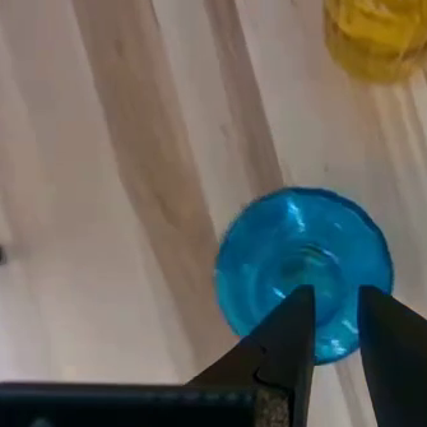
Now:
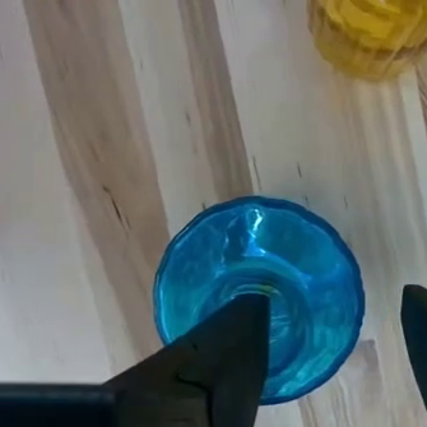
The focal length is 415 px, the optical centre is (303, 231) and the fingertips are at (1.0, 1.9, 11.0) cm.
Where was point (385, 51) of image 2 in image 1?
[393, 55]
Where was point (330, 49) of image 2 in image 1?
[346, 59]
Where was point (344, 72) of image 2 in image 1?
[360, 78]
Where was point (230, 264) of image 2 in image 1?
[278, 246]
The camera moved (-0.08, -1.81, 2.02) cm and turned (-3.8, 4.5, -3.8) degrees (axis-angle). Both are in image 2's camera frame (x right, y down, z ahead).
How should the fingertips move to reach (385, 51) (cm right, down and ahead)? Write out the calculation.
Same point in image 1: (393, 55)
Lens distortion: small
Without the rotation = (393, 55) rotated by (3.8, -4.5, 3.8) degrees = (374, 30)
Disparity in y = 30 - 51 = -21 px
Pixels from centre = 30 - 231 = -201 px
Depth = (focal length * move down - pixels from centre * move ahead) / disparity = (415 * (-1.81) - (-201) * 2.02) / (-21) = (-751.15 - (-406.02)) / (-21) = -345.13 / (-21) = 16.4 cm
Right of the camera = (x - centre x) * depth / focal length = (385 - 303) * 16.4 / 415 = 3.2 cm
Down from the camera = (y - centre y) * depth / focal length = (51 - 231) * 16.4 / 415 = -7.1 cm
From the fingertips = (right, down, depth) - fingertips = (3.2, -7.1, 16.4) - (1.0, 1.9, 11.0) = (2.2, -9.0, 5.4) cm
Would the fingertips close on that exact spot? no
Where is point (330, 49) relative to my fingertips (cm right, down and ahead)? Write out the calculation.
Same point in image 1: (346, 59)
Lens distortion: small
Without the rotation = (346, 59) rotated by (3.8, -4.5, 3.8) degrees = (327, 29)
Disparity in y = 29 - 49 = -20 px
Pixels from centre = 29 - 231 = -202 px
Depth = (focal length * move down - pixels from centre * move ahead) / disparity = (415 * (-1.81) - (-202) * 2.02) / (-20) = (-751.15 - (-408.04)) / (-20) = -343.11 / (-20) = 17.2 cm
Right of the camera = (x - centre x) * depth / focal length = (330 - 303) * 17.2 / 415 = 1.1 cm
Down from the camera = (y - centre y) * depth / focal length = (49 - 231) * 17.2 / 415 = -7.5 cm
From the fingertips = (right, down, depth) - fingertips = (1.1, -7.5, 17.2) - (1.0, 1.9, 11.0) = (0.1, -9.4, 6.2) cm
Would the fingertips close on that exact spot? no
